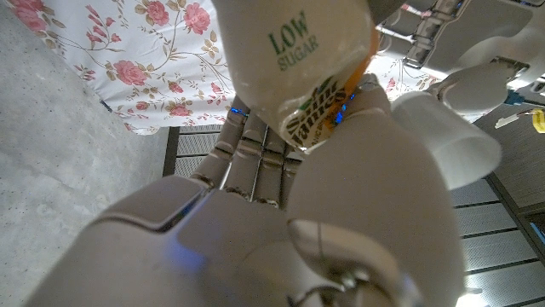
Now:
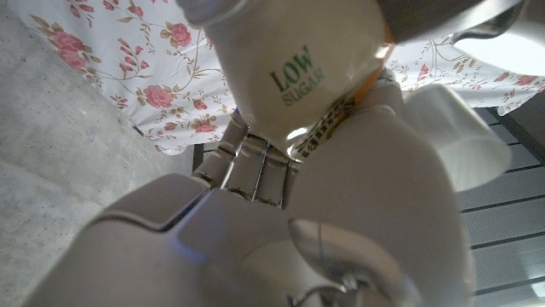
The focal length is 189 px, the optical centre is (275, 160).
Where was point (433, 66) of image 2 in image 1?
[400, 81]
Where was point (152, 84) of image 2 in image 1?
[123, 60]
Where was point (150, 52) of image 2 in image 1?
[122, 26]
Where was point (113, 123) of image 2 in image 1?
[77, 94]
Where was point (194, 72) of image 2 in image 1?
[171, 54]
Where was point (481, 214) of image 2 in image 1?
hidden
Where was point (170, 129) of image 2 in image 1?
[142, 108]
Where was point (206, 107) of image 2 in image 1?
[182, 90]
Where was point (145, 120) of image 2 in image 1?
[114, 96]
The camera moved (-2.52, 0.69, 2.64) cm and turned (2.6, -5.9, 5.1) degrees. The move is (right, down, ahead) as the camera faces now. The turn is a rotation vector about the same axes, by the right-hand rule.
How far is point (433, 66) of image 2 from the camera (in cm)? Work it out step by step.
In image 1: (400, 81)
Lens distortion: small, but non-square pixels can throw off triangulation
Depth by eye ≈ 61.5 cm
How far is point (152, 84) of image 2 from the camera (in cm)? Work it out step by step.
In image 1: (123, 60)
Lens distortion: small, but non-square pixels can throw off triangulation
Depth by eye ≈ 55.7 cm
